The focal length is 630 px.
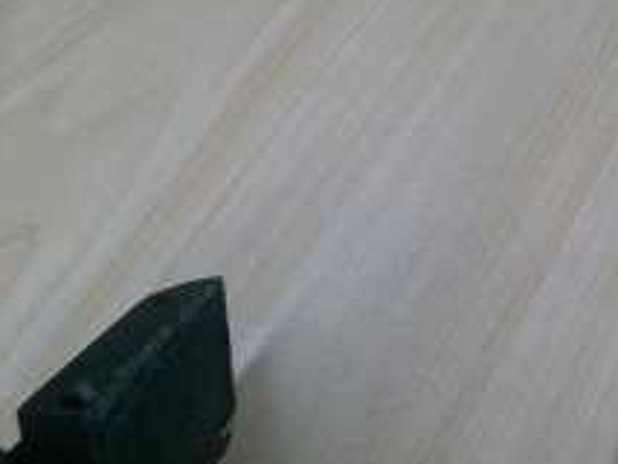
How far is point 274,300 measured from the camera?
0.116m

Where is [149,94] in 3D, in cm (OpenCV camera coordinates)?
(-3.3, -2.9, 14.6)

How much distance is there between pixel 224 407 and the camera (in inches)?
3.56

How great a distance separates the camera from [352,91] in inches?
5.47

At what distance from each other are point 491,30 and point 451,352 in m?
0.079

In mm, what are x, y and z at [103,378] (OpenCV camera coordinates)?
(-21, 15, 68)

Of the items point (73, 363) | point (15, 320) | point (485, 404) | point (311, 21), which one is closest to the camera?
point (73, 363)

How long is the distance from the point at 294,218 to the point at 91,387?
0.206 feet

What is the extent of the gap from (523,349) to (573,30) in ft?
0.263

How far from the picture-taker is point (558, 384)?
9.9 cm

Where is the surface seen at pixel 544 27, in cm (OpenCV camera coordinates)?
(5.4, -4.8, 14.2)

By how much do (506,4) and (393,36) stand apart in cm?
2.9

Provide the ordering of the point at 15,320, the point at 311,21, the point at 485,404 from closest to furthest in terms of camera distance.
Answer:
the point at 485,404
the point at 15,320
the point at 311,21

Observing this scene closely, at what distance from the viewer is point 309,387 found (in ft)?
0.348

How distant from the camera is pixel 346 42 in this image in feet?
0.483

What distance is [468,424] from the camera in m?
0.098

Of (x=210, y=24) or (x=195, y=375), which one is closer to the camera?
(x=195, y=375)

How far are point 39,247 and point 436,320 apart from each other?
0.076 m

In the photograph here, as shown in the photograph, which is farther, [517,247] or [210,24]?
[210,24]

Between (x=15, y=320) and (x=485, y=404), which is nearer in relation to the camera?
(x=485, y=404)

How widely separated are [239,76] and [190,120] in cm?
1.5

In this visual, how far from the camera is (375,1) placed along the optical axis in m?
0.153

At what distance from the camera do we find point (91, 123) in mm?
144
